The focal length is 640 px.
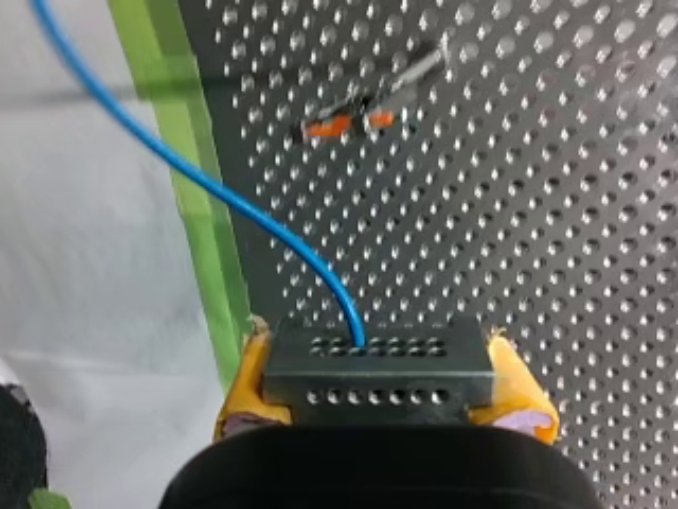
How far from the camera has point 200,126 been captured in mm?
433

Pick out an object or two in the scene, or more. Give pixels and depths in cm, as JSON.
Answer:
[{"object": "dark connector block", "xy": [378, 374], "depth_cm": 10.7}]

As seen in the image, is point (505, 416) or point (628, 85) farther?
point (628, 85)

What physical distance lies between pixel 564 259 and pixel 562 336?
0.183ft

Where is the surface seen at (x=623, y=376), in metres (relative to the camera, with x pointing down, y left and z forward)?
(0.079, -0.184, 0.404)

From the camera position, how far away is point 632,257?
0.37 metres

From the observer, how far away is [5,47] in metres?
0.47

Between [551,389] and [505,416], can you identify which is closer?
[505,416]

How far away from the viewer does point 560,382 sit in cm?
42.5

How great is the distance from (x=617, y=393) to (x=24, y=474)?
0.58 metres

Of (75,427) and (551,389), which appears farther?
(75,427)

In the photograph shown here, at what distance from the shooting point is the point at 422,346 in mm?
114

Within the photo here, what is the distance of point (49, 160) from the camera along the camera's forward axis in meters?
0.50

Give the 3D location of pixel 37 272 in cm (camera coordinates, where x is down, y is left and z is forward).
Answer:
(1.6, 26.1, 56.7)

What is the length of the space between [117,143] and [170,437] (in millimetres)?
279

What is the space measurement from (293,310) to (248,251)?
0.06 m

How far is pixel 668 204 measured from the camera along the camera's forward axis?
354mm

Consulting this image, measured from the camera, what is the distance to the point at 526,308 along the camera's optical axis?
40.9 cm
